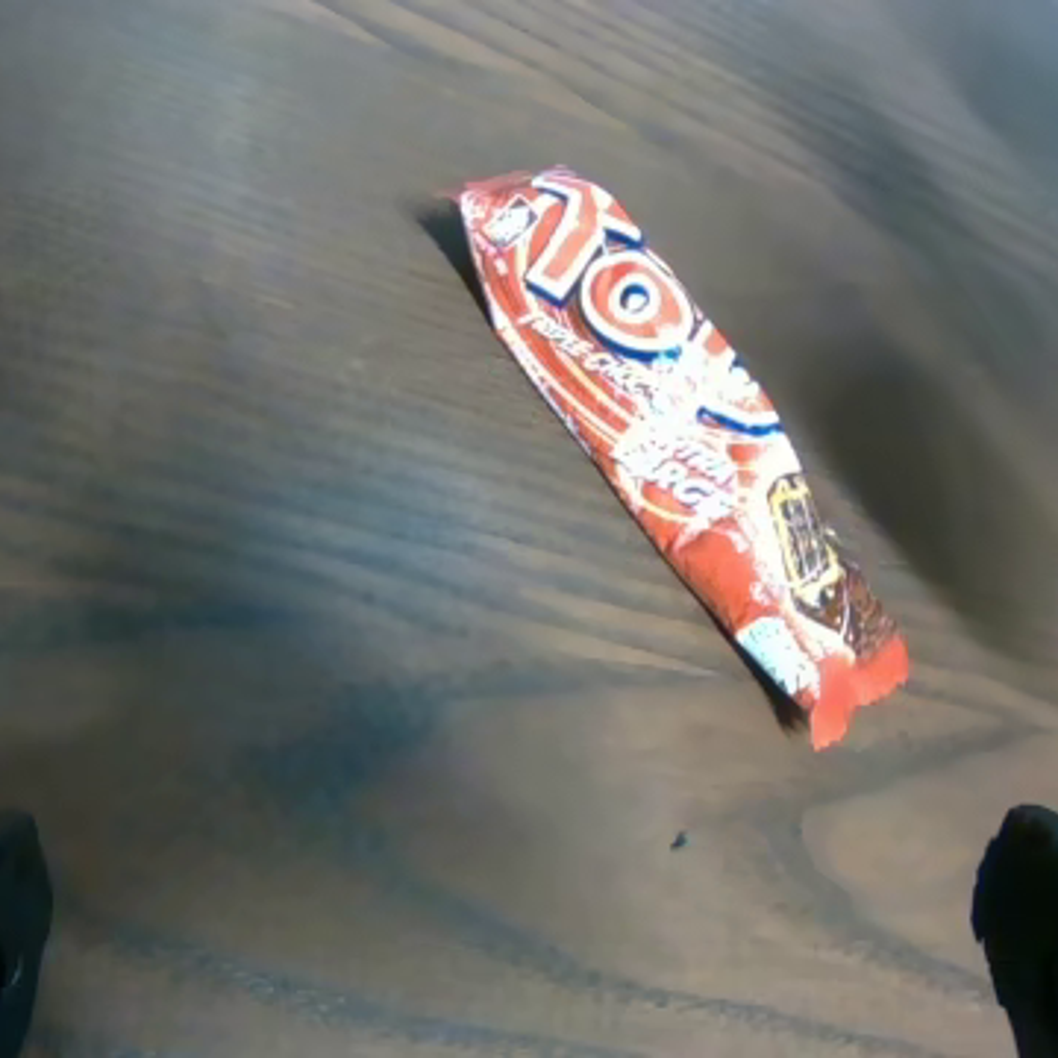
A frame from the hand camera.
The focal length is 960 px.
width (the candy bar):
4 cm
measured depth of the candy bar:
23 cm
